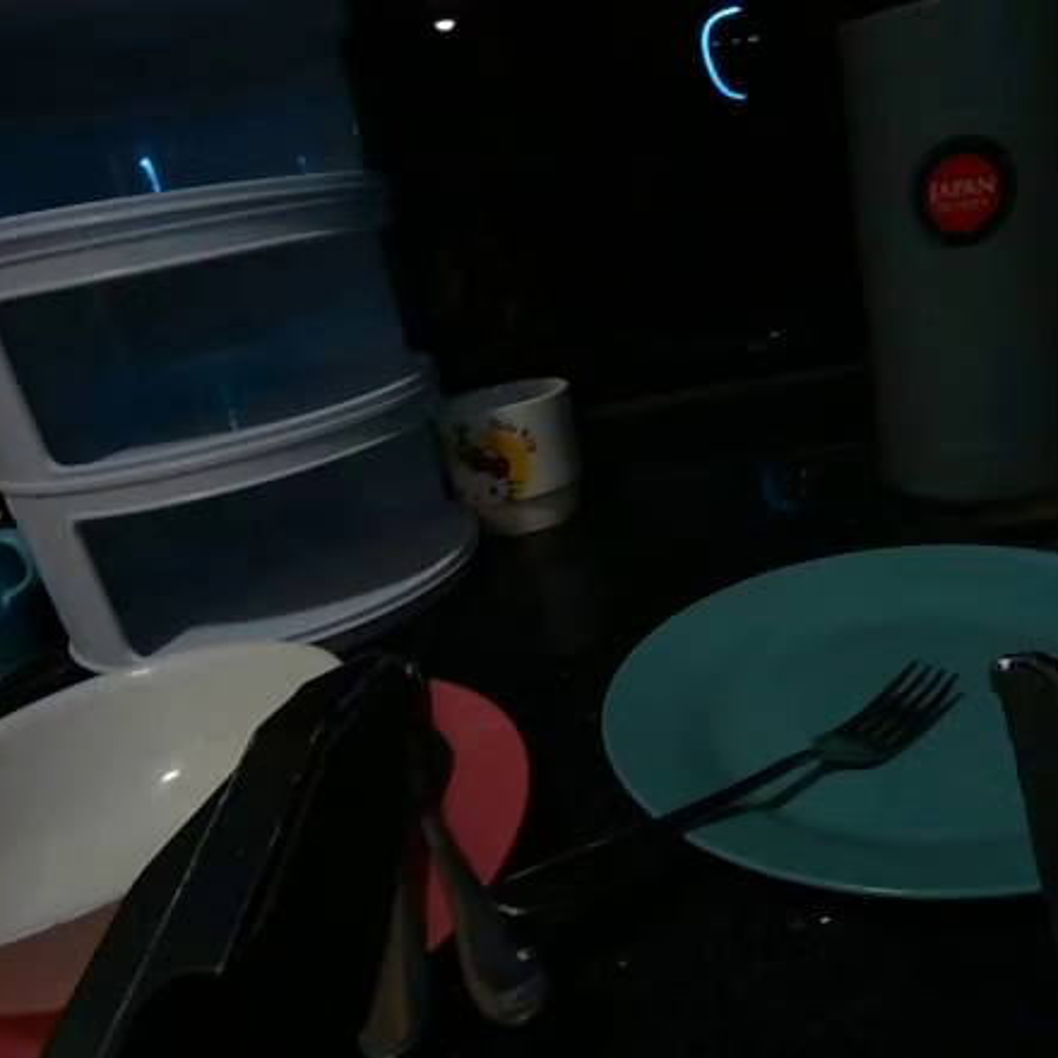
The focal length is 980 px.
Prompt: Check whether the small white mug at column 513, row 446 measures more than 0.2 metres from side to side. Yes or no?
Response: No

